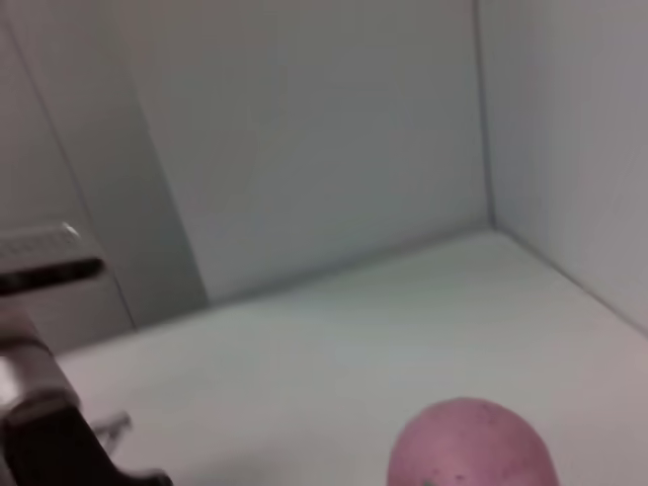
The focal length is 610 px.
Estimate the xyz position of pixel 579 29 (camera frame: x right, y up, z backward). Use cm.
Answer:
(22.3, 19.2, -55.4)

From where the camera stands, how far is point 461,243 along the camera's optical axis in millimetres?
820

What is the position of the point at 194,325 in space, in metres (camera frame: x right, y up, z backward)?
(-0.169, -0.101, -0.766)

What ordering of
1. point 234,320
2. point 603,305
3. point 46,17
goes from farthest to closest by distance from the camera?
point 46,17 > point 234,320 > point 603,305

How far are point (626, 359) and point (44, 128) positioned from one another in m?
0.91

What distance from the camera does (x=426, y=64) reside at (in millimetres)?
726

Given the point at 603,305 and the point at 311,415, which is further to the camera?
the point at 603,305

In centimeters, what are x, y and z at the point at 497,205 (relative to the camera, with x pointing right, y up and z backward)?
(22.3, 5.3, -82.0)

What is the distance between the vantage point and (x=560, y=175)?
0.65m

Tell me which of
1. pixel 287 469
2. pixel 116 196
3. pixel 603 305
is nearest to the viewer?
pixel 287 469

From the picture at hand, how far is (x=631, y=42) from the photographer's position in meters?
0.50

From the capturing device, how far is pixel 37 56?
96.2 cm

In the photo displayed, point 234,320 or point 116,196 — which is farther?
point 116,196

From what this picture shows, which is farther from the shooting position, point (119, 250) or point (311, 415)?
point (119, 250)

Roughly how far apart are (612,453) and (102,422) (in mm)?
473

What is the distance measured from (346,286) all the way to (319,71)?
265mm

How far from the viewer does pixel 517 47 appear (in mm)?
662

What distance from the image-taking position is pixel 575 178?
0.63 metres

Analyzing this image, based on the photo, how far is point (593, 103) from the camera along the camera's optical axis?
56.6cm

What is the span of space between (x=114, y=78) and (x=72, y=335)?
0.49 m

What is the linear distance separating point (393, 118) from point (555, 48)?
20.6 cm

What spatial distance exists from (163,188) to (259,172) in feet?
1.37

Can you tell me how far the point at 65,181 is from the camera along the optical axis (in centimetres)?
104.8
